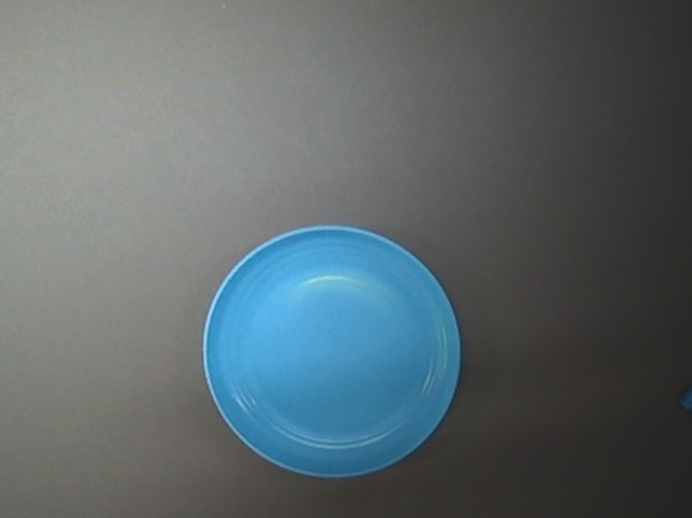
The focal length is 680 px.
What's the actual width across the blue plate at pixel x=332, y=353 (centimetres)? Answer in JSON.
{"answer_cm": 19.8}
